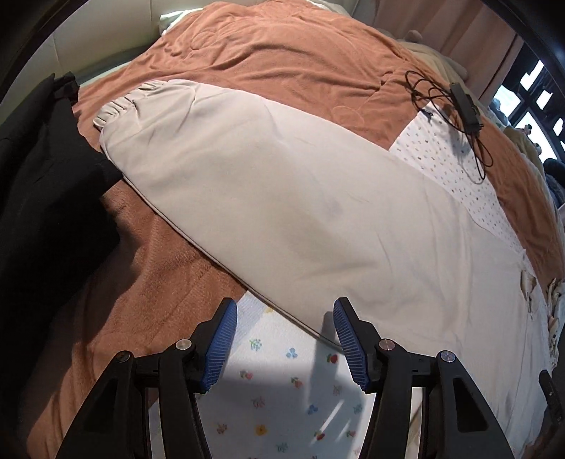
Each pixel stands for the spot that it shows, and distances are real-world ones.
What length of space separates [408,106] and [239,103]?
35.5 centimetres

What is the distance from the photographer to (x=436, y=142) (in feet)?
1.18

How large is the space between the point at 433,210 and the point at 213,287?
0.28m

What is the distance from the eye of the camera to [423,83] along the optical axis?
35.7 cm

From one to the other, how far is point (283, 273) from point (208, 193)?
0.08 m

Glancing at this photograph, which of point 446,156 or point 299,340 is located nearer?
point 299,340

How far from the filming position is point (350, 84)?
0.32 metres

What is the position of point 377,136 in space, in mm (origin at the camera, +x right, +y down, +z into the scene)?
(148, -148, 299)

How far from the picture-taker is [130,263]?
0.12 m

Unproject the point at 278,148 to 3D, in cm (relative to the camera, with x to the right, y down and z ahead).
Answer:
(-0.4, -7.6, 19.5)

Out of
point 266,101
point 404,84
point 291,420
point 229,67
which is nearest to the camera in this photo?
point 291,420

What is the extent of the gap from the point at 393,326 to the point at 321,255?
0.08 metres

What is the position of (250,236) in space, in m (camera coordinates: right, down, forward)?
(-0.022, 0.005, 0.147)

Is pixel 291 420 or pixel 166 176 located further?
pixel 166 176

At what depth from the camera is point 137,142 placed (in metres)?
0.16

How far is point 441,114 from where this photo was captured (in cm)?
35.2

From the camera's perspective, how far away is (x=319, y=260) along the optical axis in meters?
0.15

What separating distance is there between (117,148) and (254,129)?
0.453ft

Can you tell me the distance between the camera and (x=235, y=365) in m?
0.11

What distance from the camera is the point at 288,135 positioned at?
218mm

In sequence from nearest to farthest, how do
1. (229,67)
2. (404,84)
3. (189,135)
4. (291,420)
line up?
1. (291,420)
2. (189,135)
3. (229,67)
4. (404,84)

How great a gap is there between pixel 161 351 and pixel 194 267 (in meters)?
0.06
